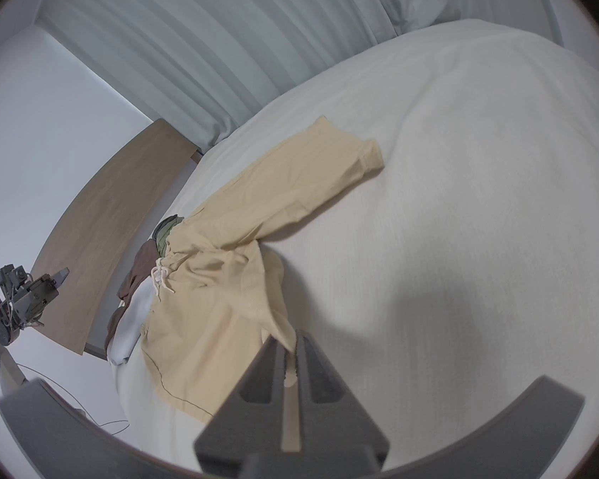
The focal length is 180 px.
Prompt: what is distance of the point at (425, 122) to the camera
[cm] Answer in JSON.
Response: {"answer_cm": 15.5}

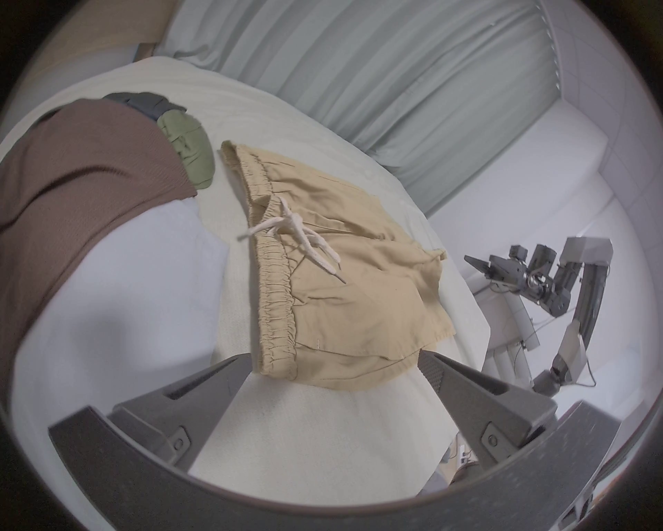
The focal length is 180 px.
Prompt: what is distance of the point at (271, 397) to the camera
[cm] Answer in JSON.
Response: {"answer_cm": 11.1}

